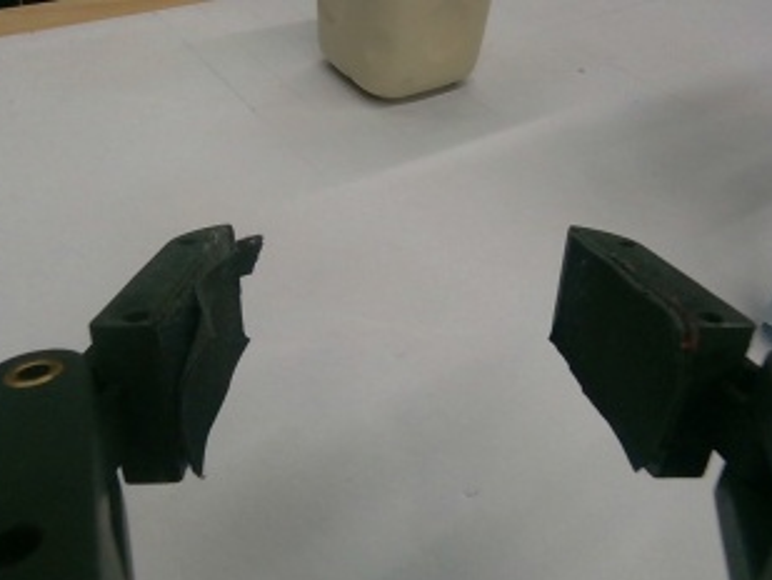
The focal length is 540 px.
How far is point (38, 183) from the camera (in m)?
0.25
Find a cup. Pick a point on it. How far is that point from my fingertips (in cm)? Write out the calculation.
Where the fingertips would meet: at (396, 276), depth ≈ 10.8 cm
Cup: at (403, 43), depth ≈ 28.6 cm
Forward = object depth − fingertip depth = 28.6 − 10.8 = 17.8 cm
Right of the fingertips ≈ 1.2 cm
Down from the fingertips ≈ -13.1 cm
Total distance = √(forward² + right² + down²) = √(17.8² + 1.2² + (-13.1)²) = 22.1 cm
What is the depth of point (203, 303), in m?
0.09
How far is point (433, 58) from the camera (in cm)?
30.3
